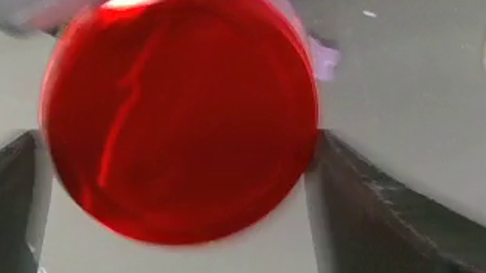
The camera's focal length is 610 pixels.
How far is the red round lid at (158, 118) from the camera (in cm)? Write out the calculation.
Real size ≈ 5.9 cm
Endpoints: (52, 154), (309, 69)
Size in the image = √((309 − 52)² + (154 − 69)²) = 271 px
Depth = focal length × real size / size in the image = 610 × 5.9 / 271 = 13.3 cm
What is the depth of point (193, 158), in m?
0.137
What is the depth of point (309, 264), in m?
0.305
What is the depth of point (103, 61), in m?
0.127
